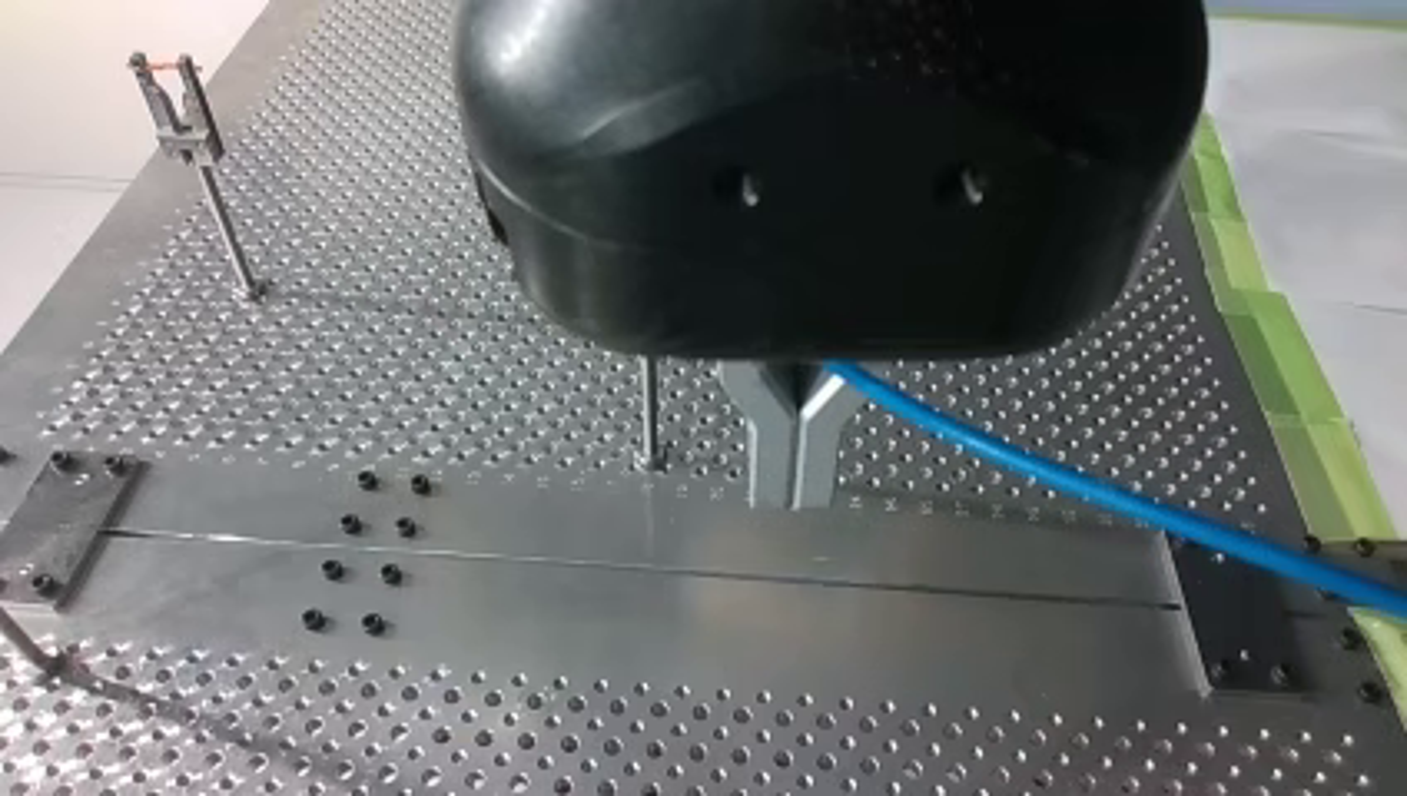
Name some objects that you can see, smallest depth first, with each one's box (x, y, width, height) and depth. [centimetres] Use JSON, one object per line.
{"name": "metal rod", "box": [0, 607, 56, 66], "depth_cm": 46.1}
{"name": "metal clamp", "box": [129, 53, 136, 249], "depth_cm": 58.1}
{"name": "metal rod", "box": [640, 355, 24, 116], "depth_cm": 58.9}
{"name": "green tape", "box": [1181, 116, 226, 607], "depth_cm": 59.4}
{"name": "metal rod", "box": [196, 166, 66, 132], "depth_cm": 67.1}

